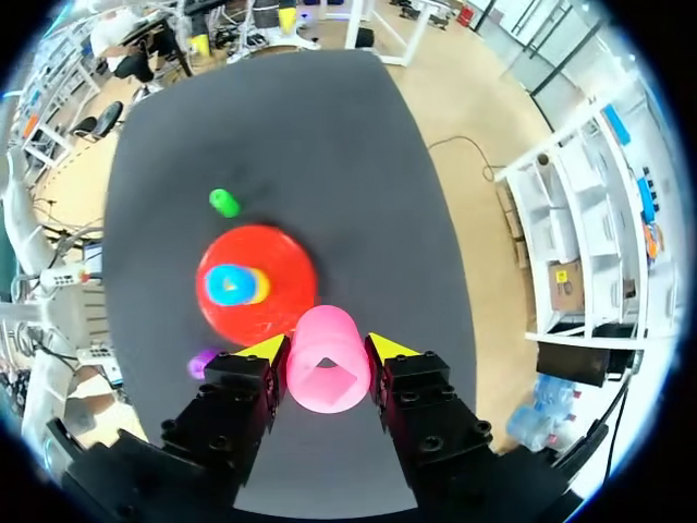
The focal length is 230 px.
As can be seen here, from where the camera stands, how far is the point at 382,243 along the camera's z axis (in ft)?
1.119

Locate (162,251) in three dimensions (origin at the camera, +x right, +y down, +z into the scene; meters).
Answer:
(-0.291, -0.006, 0.310)

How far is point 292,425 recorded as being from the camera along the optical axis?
28.8 centimetres

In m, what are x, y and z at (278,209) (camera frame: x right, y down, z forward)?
(-0.086, -0.067, 0.336)

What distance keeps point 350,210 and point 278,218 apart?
108mm

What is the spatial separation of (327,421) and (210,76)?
752 mm

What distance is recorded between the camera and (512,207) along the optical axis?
1.102 m

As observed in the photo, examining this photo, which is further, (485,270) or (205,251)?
(485,270)

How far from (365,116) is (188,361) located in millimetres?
531

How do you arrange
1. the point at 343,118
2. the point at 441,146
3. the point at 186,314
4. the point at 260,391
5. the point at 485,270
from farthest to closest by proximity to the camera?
the point at 441,146 → the point at 485,270 → the point at 343,118 → the point at 186,314 → the point at 260,391

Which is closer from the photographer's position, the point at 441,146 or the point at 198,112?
the point at 198,112

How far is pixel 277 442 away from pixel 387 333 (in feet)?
0.876

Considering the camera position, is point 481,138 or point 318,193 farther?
point 481,138

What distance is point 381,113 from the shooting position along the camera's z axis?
1.242 ft

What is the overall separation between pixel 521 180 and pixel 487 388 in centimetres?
130.1

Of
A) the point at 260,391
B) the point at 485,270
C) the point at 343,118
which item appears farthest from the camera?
the point at 485,270

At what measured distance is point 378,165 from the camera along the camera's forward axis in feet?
1.181

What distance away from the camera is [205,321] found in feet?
0.992

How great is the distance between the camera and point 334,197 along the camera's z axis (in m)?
0.345

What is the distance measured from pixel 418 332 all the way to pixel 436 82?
187.0 centimetres

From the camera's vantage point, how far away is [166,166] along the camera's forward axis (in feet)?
1.083

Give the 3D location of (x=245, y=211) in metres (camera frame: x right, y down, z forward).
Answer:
(-0.137, -0.065, 0.331)

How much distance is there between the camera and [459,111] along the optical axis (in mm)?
1253
